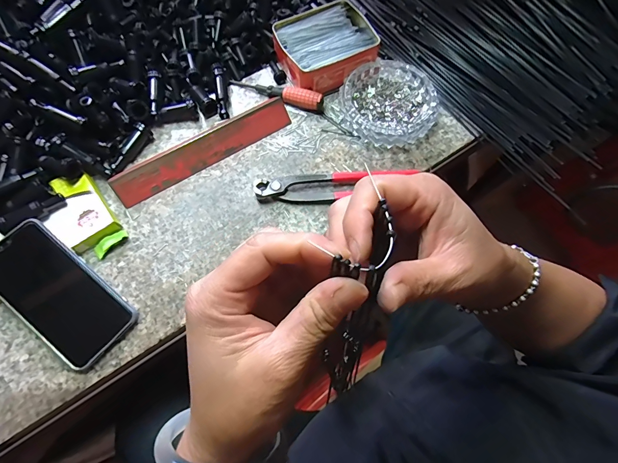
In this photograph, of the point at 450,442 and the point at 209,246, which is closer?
the point at 450,442

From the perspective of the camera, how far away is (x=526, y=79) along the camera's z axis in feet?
1.562

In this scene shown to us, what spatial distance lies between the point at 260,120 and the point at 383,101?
0.550 ft

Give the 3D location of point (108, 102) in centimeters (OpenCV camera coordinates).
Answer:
(-25.1, -16.2, 42.8)

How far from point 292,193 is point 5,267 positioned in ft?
1.011

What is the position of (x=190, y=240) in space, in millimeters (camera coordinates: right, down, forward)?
(-137, 10, 394)

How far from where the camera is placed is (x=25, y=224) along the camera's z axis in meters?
0.362

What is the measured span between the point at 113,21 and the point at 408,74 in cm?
39.4

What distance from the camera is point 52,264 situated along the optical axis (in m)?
0.352

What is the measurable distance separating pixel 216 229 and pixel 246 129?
13.6cm

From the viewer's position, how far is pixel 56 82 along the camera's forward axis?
1.342 feet

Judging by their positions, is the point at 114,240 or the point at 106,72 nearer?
the point at 114,240

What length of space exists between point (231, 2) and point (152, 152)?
9.77 inches

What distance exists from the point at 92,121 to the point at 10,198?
0.401ft

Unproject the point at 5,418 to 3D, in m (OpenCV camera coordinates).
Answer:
(-0.292, 0.180, 0.327)

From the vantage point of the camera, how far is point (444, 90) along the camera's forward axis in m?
0.476

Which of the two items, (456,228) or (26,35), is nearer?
(456,228)

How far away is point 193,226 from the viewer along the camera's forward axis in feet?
1.318

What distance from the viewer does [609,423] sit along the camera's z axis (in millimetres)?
206

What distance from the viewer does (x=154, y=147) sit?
0.442 metres

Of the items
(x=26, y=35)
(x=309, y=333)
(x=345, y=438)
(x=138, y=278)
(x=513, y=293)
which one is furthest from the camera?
(x=26, y=35)

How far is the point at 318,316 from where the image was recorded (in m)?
0.151

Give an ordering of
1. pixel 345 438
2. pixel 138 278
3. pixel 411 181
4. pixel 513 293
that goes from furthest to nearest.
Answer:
pixel 138 278
pixel 345 438
pixel 513 293
pixel 411 181
